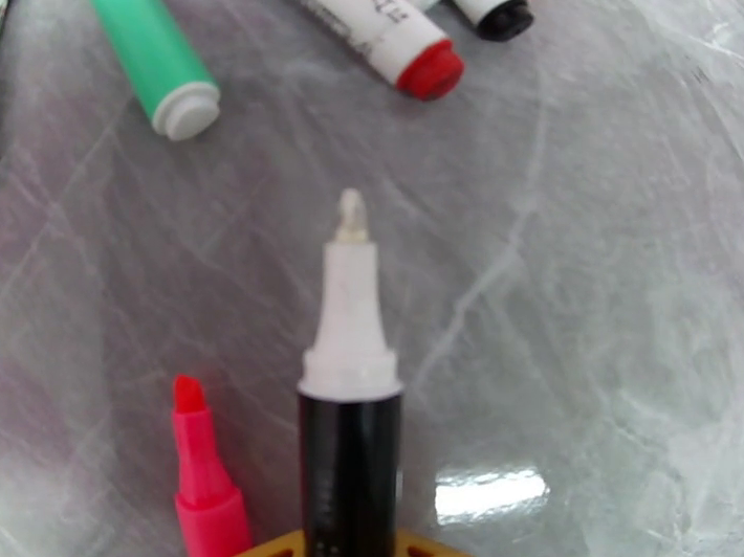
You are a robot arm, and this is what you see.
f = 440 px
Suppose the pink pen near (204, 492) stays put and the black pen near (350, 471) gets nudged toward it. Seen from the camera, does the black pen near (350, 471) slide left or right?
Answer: left
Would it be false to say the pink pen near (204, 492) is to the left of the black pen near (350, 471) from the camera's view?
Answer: no
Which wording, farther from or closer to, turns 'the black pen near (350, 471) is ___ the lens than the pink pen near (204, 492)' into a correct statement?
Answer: closer to
